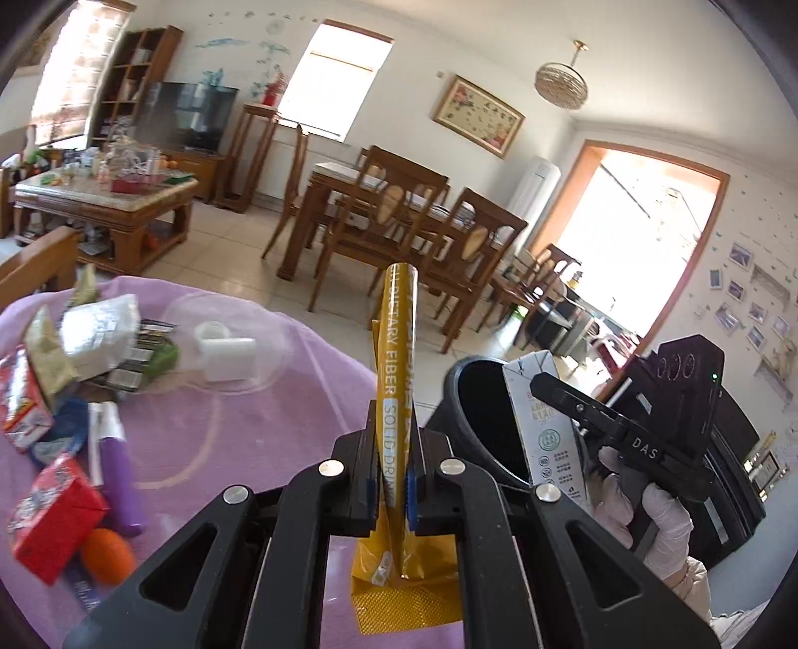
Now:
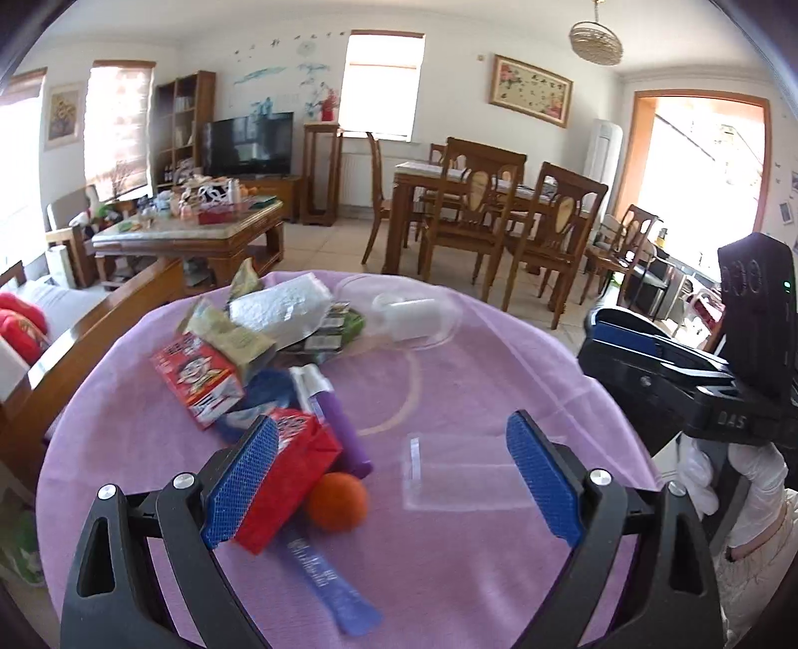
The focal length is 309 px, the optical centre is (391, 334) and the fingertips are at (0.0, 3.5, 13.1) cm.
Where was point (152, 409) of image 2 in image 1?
out of view
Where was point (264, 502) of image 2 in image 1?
[42, 547]
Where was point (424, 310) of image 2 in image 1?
[240, 351]
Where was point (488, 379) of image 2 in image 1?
[294, 440]
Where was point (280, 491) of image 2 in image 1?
[53, 541]
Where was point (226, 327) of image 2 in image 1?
[49, 346]
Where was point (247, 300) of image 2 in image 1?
[78, 313]
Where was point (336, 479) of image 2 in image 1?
[105, 535]
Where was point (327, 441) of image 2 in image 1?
[92, 500]
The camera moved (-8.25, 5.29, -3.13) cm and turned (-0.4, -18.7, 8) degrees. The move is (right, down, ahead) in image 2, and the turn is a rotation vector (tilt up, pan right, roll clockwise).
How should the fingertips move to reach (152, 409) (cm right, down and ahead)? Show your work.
Match in image 1: out of view, so can't triangulate
Depth ≈ 20.8 cm
Right of the camera ≈ -21.4 cm
Down from the camera ≈ 6.7 cm
From the fingertips = (right, down, depth) - fingertips = (-21.4, 6.7, 20.8) - (0.0, 3.5, 13.1) = (-21.4, 3.2, 7.7) cm
Would closing now pinch that exact spot? no
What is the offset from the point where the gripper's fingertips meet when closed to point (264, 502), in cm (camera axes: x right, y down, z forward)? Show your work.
Match in image 1: (42, 547)
Lens distortion: too large to triangulate
Depth ≈ 12.8 cm
Right of the camera ≈ -6.3 cm
Down from the camera ≈ 8.4 cm
From the fingertips = (right, down, depth) - fingertips = (-6.3, 8.4, 12.8) - (0.0, 3.5, 13.1) = (-6.3, 4.9, -0.3) cm
Would closing now pinch that exact spot? no
